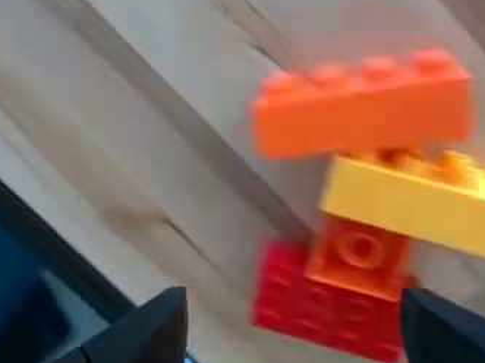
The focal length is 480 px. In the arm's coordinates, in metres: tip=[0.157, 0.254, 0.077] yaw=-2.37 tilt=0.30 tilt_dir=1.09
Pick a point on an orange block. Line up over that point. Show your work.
Orange block: at (396, 106)
Where the gripper would land: (331, 217)
Error right in the image ≈ 0.016 m
Error up in the image ≈ 0.036 m
Image right, in the arm's axes = (cos(yaw), sin(yaw)) = (cos(-2.37), sin(-2.37)) = (-0.717, -0.697)
Image up, in the arm's axes = (-sin(yaw), cos(yaw)) = (0.697, -0.717)
Move = error right * image right + error up * image up = 0.016 * (-0.717, -0.697) + 0.036 * (0.697, -0.717) = (0.014, -0.037) m
Target = tip + move = (0.157, 0.254) + (0.014, -0.037) = (0.171, 0.217) m
Distance to move = sqrt(0.014^2 + (-0.037)^2) = 0.040 m
Lined up before moving (within 0.02 m)? 0.040 >= 0.02, so no
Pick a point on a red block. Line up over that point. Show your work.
Red block: at (337, 318)
Where the gripper would land: (331, 217)
Error right in the image ≈ 0.004 m
Error up in the image ≈ -0.047 m
Image right, in the arm's axes = (cos(yaw), sin(yaw)) = (cos(-2.37), sin(-2.37)) = (-0.717, -0.697)
Image up, in the arm's axes = (-sin(yaw), cos(yaw)) = (0.697, -0.717)
Move = error right * image right + error up * image up = 0.004 * (-0.717, -0.697) + (-0.047) * (0.697, -0.717) = (-0.036, 0.031) m
Target = tip + move = (0.157, 0.254) + (-0.036, 0.031) = (0.121, 0.285) m
Distance to move = sqrt((-0.036)^2 + 0.031^2) = 0.048 m
Lined up before moving (within 0.02 m)? 0.048 >= 0.02, so no
